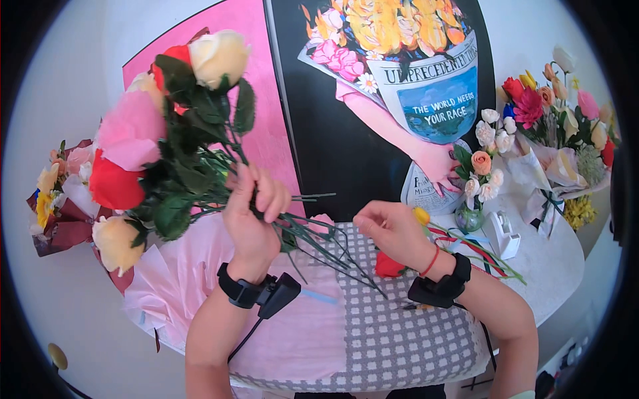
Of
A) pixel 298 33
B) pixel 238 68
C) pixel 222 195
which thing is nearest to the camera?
pixel 238 68

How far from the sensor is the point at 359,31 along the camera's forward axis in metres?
0.27

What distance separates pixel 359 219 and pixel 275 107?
25.9cm

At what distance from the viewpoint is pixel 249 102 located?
160 mm

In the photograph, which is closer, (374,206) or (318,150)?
(374,206)

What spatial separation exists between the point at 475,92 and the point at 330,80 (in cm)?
30.7

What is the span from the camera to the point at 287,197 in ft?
0.71

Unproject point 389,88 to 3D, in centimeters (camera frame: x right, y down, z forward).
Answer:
(13.5, -19.5, 32.1)

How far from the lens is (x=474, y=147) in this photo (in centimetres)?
32.3

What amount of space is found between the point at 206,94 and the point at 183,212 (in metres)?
0.11

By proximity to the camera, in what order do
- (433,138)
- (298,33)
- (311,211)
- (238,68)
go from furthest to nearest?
(311,211), (433,138), (298,33), (238,68)

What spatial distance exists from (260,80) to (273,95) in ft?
0.14

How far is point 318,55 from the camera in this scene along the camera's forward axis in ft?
1.01

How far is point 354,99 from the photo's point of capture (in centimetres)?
34.2

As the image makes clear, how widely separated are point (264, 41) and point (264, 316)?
0.46m

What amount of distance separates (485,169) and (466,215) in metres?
0.13

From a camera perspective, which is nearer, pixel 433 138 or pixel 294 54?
pixel 294 54

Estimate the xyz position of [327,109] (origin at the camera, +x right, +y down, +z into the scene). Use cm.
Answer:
(2.2, -16.0, 35.8)

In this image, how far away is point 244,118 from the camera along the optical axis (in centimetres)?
16.7

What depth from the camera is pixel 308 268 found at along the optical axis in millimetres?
375

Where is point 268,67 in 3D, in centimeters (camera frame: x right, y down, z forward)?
(-8.8, -24.2, 32.7)

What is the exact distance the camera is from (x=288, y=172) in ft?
1.40

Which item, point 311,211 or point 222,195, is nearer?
point 222,195
